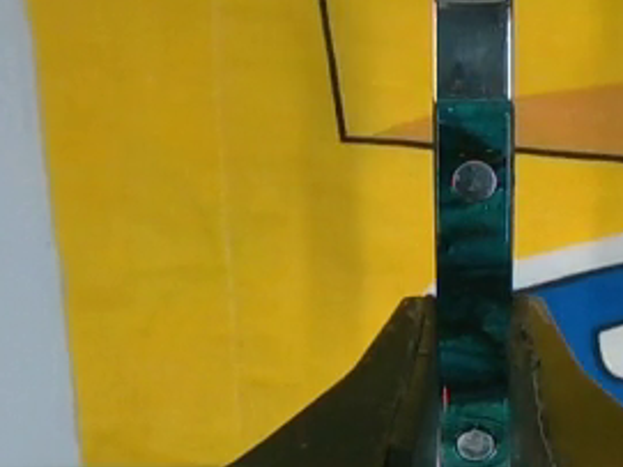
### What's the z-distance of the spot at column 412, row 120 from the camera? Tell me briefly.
0.212 m.

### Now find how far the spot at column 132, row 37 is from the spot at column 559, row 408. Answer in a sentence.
That's roughly 0.153 m.

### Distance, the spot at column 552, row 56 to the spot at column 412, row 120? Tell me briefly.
Close to 0.036 m.

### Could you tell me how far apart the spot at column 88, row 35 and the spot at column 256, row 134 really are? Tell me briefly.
Just about 0.044 m.

